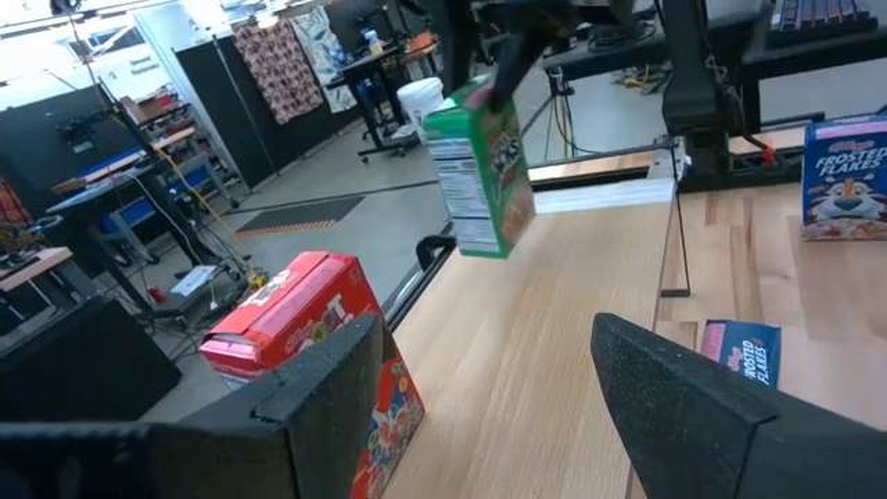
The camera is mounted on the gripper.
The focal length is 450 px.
1. Given the fingertips' 10 cm straight-line range, does the green cereal box at (476, 146) lie out of range?
A. No
B. Yes
B
2. in the photo, does the red box at (315, 295) have to go down or up to get to the green cereal box at (476, 146)?
A. up
B. down
A
3. If the robot moves its gripper to the right, does the gripper move away from the red box at (315, 295)?
A. Yes
B. No
A
4. which direction in depth does the red box at (315, 295) travel to get to the green cereal box at (476, 146): farther from the camera or closer to it?
A. closer
B. farther
B
